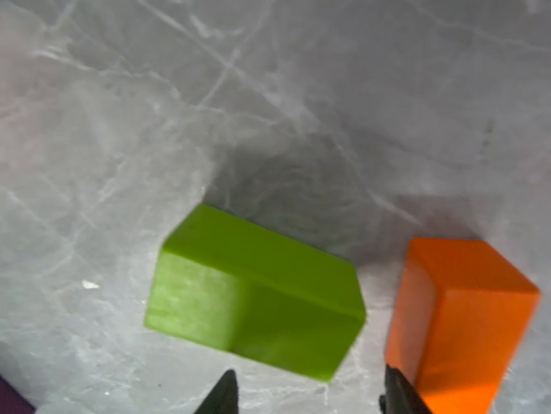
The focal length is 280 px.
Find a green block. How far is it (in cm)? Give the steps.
Pixel: (251, 294)
Opposite edges: (158, 260), (360, 327)
Size in pixels = sqrt((360 - 158)**2 + (327 - 260)**2) = 213 px
Actual size ~ 6.1 cm
Distance from the camera = focal length * actual size / size in pixels = 280 * 6.1 / 213 = 8.0 cm
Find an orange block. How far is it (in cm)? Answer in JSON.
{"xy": [465, 302], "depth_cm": 8.0}
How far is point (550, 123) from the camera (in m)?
0.090
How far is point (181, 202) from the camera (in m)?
0.099
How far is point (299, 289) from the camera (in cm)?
8.1
